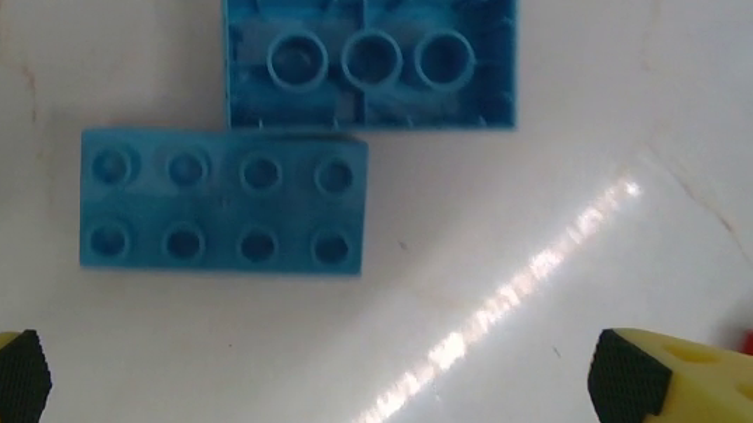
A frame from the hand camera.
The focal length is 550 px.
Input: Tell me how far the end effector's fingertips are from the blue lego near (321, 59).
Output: About 6.1 centimetres
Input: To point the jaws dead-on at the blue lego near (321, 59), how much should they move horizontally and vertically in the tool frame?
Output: Right 0.2 centimetres / up 3.9 centimetres
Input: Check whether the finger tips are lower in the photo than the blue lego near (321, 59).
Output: Yes
